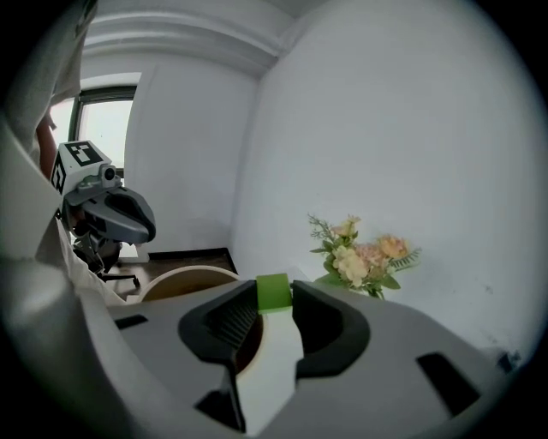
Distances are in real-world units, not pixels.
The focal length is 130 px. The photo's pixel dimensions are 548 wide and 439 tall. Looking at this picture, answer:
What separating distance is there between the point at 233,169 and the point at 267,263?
912 mm

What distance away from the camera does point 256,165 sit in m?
0.883

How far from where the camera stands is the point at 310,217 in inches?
18.68

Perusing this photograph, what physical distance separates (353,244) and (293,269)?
35.1cm

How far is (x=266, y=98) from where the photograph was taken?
2.574 feet

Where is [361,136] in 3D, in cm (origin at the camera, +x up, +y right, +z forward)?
(23.5, 25.5, 29.8)

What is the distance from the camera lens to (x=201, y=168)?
1033mm

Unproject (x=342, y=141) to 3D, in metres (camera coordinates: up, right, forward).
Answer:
(0.242, 0.220, 0.351)

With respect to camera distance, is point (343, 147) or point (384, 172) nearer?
point (384, 172)

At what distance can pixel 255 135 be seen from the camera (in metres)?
0.914

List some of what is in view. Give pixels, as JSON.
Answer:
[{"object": "green block", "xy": [275, 293]}]

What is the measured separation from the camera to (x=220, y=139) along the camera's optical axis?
999 mm

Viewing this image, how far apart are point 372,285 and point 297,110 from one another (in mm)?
726

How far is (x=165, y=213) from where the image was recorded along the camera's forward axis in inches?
40.78

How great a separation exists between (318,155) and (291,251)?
412 millimetres

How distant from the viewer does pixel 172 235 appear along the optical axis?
1144mm

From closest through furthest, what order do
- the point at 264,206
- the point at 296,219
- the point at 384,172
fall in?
the point at 384,172 → the point at 296,219 → the point at 264,206

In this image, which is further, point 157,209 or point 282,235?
point 157,209
